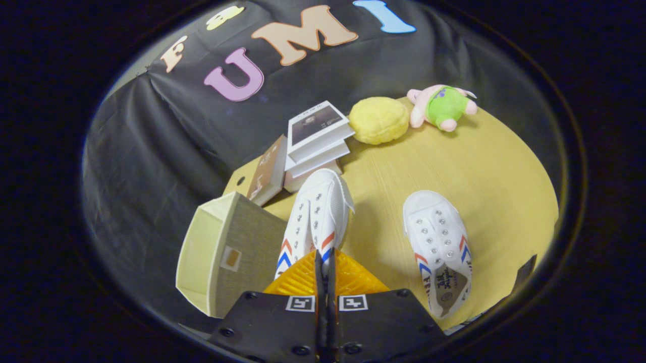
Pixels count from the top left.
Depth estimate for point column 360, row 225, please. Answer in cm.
about 30.0 cm

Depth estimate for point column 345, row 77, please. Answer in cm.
about 55.0 cm

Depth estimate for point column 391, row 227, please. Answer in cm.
about 26.7 cm

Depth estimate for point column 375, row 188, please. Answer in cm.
about 33.6 cm

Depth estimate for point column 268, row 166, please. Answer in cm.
about 48.8 cm

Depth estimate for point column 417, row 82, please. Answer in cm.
about 50.0 cm

